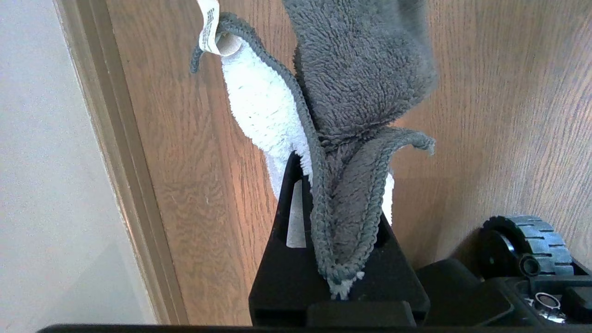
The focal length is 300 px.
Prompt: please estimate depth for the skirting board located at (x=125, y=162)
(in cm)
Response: ~44.6 centimetres

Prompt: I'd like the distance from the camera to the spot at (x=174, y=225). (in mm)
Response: ~545 millimetres

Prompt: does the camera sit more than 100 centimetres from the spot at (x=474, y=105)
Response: no

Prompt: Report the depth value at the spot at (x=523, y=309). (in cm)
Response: ~32.0 centimetres

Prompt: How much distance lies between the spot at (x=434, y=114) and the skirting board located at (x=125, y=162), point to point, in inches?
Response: ~18.3 inches

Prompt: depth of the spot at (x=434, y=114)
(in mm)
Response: ~443 millimetres

